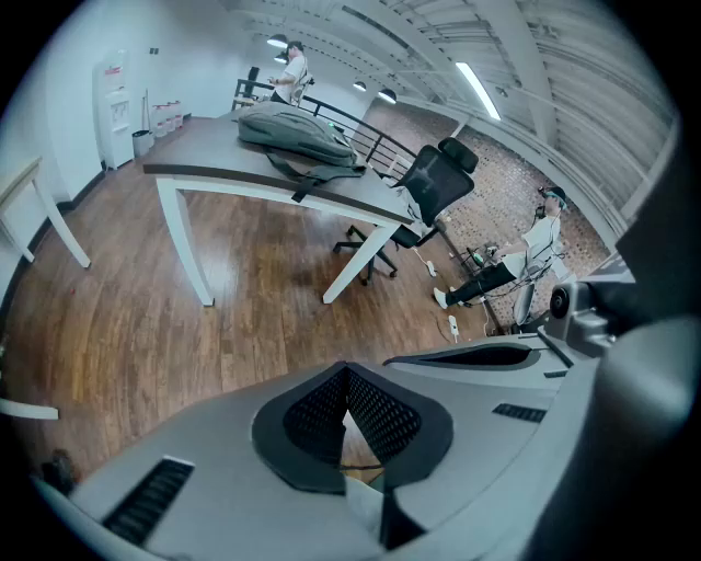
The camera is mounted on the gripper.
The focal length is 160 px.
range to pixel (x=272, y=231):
124.1 cm
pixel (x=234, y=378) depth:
65.0 cm
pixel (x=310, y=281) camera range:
118.1 cm
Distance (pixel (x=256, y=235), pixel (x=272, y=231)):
13.0 cm
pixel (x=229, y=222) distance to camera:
108.8 cm
